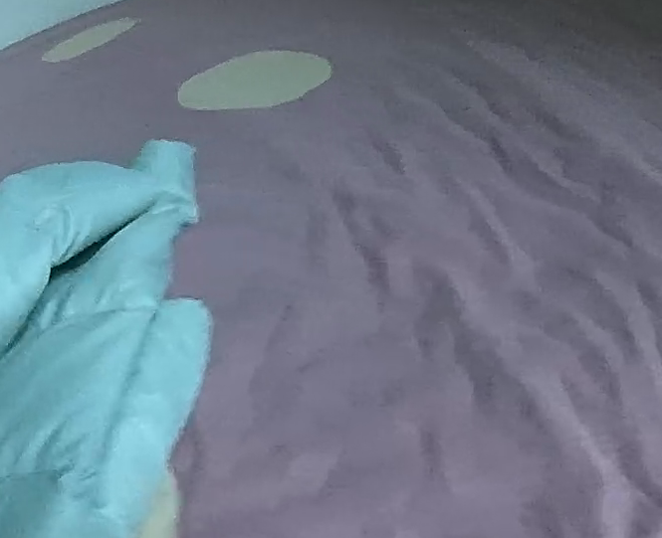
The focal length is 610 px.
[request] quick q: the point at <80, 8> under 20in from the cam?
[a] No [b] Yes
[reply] [a]
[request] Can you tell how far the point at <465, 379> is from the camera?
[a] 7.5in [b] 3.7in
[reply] [a]
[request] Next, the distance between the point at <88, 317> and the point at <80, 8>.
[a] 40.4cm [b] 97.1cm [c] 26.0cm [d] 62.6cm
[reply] [d]
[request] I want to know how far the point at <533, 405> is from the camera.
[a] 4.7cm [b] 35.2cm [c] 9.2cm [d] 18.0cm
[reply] [d]
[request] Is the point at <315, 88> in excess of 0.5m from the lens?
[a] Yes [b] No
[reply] [b]
